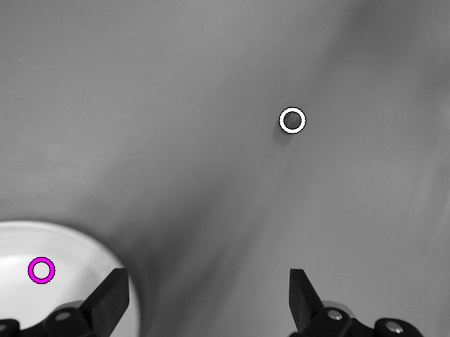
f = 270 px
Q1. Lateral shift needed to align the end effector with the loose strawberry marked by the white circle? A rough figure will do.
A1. Right by 96 millimeters.

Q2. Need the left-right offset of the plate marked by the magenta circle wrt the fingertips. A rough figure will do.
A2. Left by 153 millimeters.

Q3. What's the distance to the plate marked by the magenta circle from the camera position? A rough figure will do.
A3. 238 millimeters.

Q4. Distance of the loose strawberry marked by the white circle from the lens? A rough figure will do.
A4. 357 millimeters.

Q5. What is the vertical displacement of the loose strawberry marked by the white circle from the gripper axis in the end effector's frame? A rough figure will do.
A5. Up by 112 millimeters.

